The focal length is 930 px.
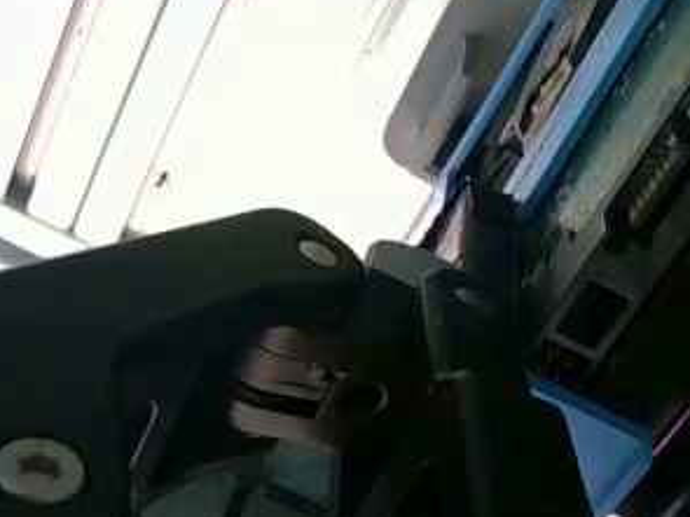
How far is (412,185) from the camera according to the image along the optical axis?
1.050ft

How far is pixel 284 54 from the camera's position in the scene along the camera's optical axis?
30.8 cm

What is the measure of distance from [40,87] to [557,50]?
200 millimetres

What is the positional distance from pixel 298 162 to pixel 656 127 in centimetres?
21.9

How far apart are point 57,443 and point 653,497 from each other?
0.082 m

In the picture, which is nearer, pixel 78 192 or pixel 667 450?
pixel 667 450

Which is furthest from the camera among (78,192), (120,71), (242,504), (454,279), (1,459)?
(242,504)

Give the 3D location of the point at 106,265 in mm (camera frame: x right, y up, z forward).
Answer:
(-24, -1, 100)

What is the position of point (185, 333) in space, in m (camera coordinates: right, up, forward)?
(-0.016, -0.008, 0.097)

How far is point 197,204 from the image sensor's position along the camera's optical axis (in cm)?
33.8

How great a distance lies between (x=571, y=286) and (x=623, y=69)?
0.040 metres

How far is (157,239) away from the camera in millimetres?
102

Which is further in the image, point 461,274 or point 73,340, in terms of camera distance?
point 461,274

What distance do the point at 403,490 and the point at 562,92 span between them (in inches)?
3.55

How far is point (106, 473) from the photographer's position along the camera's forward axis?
7.6cm

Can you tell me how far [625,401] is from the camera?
4.66 inches

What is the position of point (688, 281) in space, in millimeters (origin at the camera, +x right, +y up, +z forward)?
(42, -3, 110)

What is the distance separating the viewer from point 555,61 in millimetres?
182

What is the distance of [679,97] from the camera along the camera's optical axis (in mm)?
109

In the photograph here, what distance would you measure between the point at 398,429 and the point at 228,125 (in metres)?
0.222

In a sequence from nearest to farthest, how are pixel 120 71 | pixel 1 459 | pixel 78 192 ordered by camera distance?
pixel 1 459 → pixel 120 71 → pixel 78 192

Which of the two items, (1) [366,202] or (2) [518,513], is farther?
(1) [366,202]

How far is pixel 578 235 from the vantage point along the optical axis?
0.395ft
